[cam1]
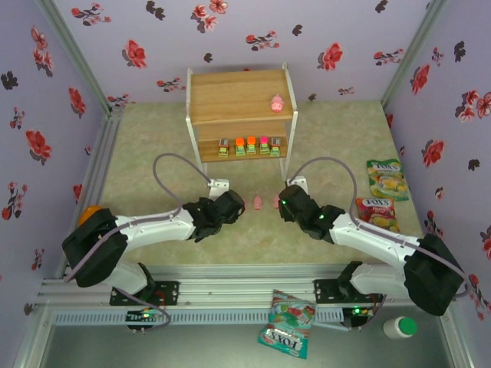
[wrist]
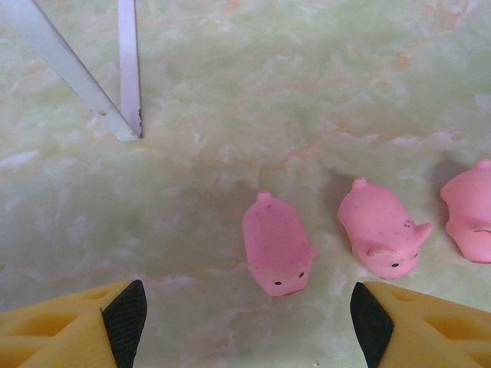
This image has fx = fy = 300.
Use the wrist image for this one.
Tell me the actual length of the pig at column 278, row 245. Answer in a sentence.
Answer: It measures roughly 45 mm.
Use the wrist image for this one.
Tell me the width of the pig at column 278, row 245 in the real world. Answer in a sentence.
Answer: My estimate is 30 mm.
